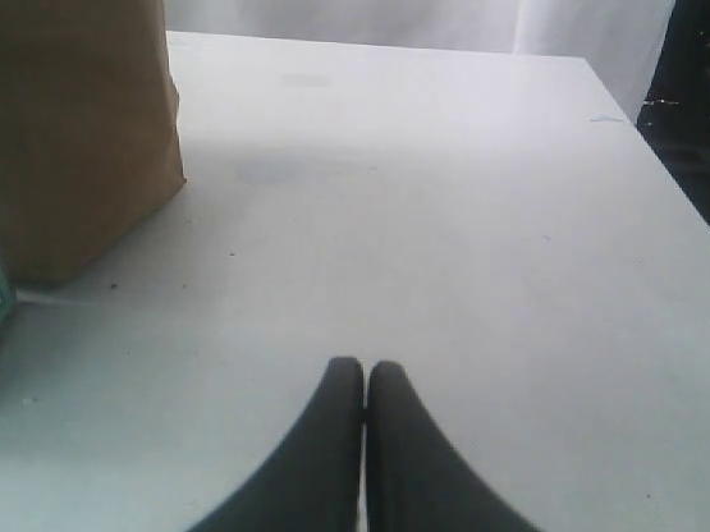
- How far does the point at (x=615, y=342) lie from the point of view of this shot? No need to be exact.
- approx. 13 in
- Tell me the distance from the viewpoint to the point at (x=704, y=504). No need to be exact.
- approx. 11 in
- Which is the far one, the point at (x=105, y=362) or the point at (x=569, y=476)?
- the point at (x=105, y=362)
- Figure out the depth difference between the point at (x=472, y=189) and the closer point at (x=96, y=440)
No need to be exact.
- approx. 7 in
